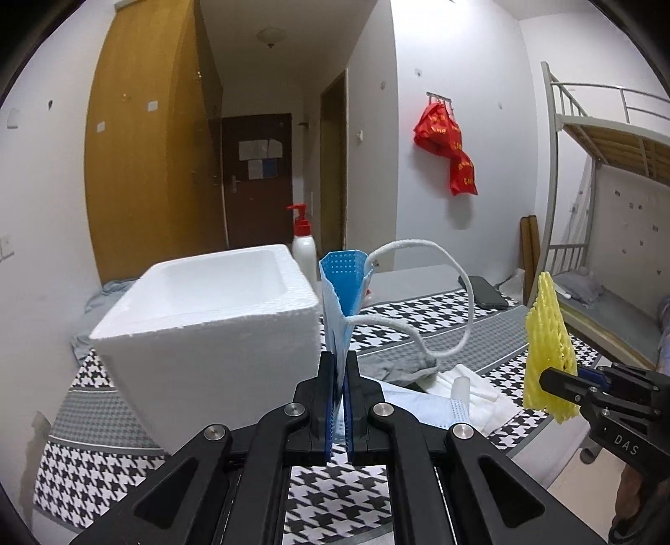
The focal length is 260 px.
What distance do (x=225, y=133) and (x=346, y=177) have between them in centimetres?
231.9

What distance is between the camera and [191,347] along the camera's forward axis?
0.467 ft

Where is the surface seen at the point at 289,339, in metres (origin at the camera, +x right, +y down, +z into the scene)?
(-0.031, 0.031, 0.163)

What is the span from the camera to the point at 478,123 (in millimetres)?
1323

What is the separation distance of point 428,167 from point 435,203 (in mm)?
231

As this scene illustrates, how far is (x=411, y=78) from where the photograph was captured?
3.576 feet

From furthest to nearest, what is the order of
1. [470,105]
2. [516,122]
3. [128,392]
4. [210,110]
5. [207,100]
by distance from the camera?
[210,110], [207,100], [516,122], [470,105], [128,392]

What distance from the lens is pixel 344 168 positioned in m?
2.12

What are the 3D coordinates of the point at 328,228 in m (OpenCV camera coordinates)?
(-0.092, -0.734, 2.920)

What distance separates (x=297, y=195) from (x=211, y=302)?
147.22 inches

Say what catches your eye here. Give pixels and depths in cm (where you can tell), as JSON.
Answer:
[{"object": "bunk bed", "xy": [611, 143]}, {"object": "foam box", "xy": [210, 310]}, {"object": "net sleeve", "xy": [547, 348]}, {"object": "blue face mask", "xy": [340, 289], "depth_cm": 10.7}]

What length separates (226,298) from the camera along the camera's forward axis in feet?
0.97

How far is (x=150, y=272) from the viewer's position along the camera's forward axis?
0.24 metres

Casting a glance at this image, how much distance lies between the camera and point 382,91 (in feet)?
4.10

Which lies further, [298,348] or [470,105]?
[470,105]

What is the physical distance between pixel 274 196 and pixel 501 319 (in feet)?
12.17

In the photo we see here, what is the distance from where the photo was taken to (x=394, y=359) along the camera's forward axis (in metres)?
0.35

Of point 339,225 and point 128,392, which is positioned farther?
point 339,225
